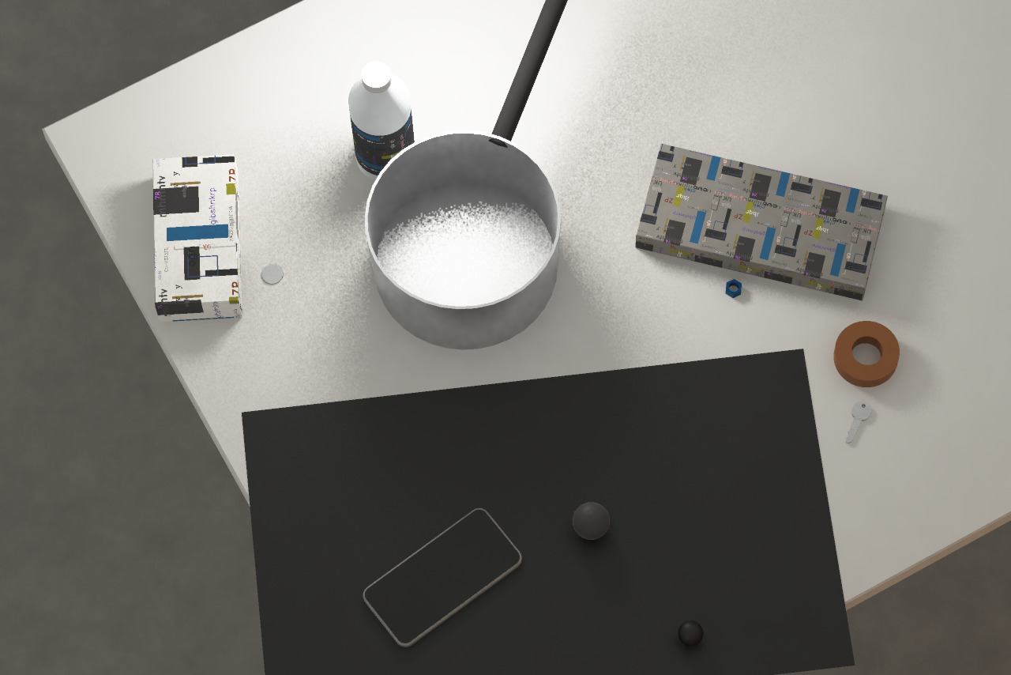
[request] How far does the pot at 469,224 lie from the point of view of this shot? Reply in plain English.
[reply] Looking through the camera, the pot at 469,224 is about 3.38 metres away.
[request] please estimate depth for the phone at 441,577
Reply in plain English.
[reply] Relative to the camera, the phone at 441,577 sits at a depth of 3.23 metres.
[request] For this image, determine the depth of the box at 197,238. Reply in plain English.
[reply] The box at 197,238 sits 3.34 metres from the camera.
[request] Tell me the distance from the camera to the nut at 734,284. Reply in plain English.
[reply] Measured from the camera, the nut at 734,284 is 3.35 metres away.
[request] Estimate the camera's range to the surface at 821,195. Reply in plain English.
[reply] The surface at 821,195 lies at roughly 3.36 metres from the camera.
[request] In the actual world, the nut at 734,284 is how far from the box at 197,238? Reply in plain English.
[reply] The actual distance between the nut at 734,284 and the box at 197,238 is close to 0.56 metres.
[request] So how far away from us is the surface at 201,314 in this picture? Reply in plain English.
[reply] The distance from the camera to the surface at 201,314 is 3.34 metres.
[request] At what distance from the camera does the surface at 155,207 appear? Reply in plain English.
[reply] From the viewpoint of this photo, the surface at 155,207 is 3.35 metres away.
